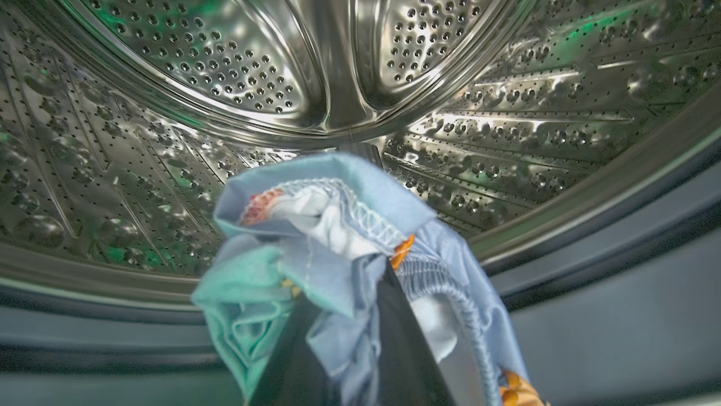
Which is the far one, pixel column 526, row 50 or pixel column 450, row 62?
Answer:
pixel column 450, row 62
Which is the far one, pixel column 159, row 87 or pixel column 470, row 84?
Answer:
pixel column 470, row 84
I'd like the distance from the camera to pixel column 474, row 71.
Answer:
12.6 inches
